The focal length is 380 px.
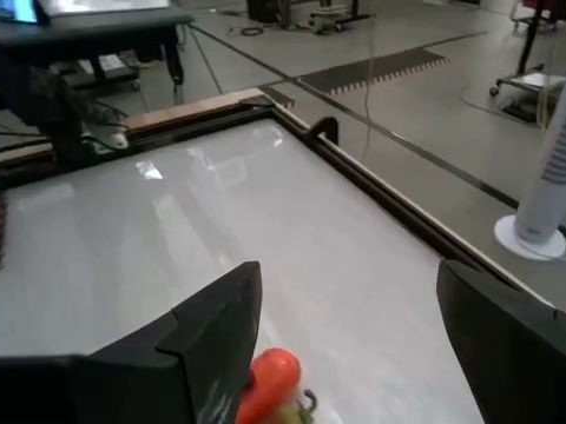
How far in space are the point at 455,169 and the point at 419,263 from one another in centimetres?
195.4

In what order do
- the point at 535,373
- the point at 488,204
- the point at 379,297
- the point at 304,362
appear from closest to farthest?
the point at 535,373 < the point at 304,362 < the point at 379,297 < the point at 488,204

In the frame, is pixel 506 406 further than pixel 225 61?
No

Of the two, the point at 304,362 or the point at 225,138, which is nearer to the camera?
the point at 304,362

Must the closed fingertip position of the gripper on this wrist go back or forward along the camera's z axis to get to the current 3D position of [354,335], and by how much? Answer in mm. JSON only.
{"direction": "forward", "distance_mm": 271}

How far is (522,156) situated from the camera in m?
2.233

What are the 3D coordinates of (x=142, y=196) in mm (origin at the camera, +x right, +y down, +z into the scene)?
(-216, -24, 611)

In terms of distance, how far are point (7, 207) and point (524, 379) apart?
2.331 ft

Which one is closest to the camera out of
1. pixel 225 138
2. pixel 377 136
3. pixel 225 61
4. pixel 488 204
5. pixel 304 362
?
pixel 304 362

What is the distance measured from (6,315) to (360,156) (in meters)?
2.125

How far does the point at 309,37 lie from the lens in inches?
180.53

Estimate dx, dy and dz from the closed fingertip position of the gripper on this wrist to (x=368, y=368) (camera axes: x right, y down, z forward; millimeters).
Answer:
(60, 126, 241)

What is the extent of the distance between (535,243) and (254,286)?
189.4 cm

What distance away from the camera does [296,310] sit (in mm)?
410

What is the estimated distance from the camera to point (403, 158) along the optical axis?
7.557 feet

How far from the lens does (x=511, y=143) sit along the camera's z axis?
93.31 inches

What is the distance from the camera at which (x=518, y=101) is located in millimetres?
2770

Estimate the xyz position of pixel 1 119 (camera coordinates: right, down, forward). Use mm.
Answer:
(-608, -201, 881)

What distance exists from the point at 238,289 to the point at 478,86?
364.2cm

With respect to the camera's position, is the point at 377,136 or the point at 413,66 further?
the point at 413,66

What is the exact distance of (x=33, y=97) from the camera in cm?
56.1

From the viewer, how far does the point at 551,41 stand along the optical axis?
3561 mm

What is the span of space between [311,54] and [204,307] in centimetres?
431.8

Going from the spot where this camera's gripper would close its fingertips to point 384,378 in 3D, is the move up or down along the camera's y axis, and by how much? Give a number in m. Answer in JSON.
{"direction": "down", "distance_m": 0.132}

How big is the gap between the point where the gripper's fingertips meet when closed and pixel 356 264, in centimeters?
35.9

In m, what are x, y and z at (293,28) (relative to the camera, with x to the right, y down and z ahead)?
(0.137, -2.365, 4.959)

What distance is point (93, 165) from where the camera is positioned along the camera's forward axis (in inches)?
27.39
